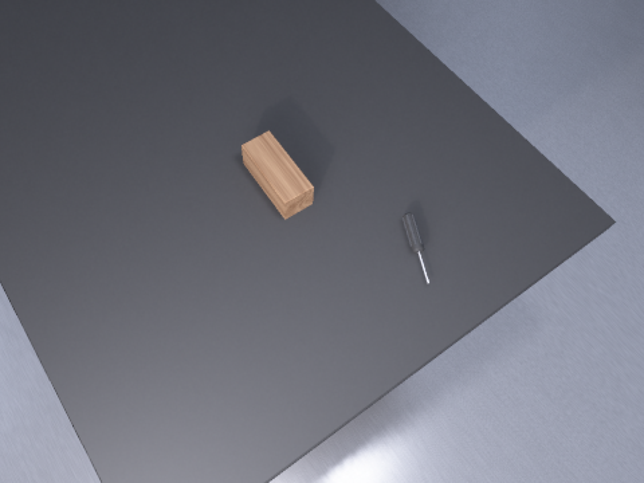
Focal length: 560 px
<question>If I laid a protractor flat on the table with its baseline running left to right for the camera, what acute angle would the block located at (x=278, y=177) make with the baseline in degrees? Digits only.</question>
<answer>55</answer>
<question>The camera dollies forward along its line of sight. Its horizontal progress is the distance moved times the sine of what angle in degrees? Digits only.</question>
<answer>26</answer>
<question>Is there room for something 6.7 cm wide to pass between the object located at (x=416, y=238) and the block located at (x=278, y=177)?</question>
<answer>Yes</answer>
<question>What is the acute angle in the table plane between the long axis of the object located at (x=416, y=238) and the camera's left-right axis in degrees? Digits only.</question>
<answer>79</answer>
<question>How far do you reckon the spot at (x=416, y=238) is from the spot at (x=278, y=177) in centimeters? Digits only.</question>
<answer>23.2</answer>
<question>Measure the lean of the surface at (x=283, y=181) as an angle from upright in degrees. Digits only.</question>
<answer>90</answer>
